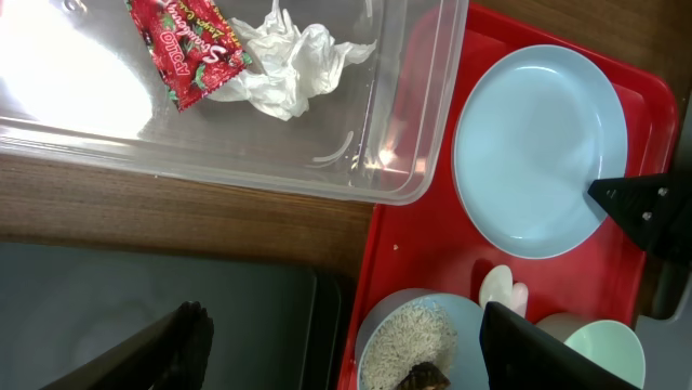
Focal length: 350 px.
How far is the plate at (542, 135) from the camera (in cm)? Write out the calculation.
Actual span: about 18.4 cm
Opposite edges: (498, 248), (580, 54)
Span in pixels = sqrt((580 - 498)^2 + (248 - 54)^2) = 211 px
Distance from the camera = focal length * actual span / span in pixels = 350 * 18.4 / 211 = 30.5 cm
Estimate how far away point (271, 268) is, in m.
0.269
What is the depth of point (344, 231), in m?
0.285
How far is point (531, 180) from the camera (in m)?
0.325
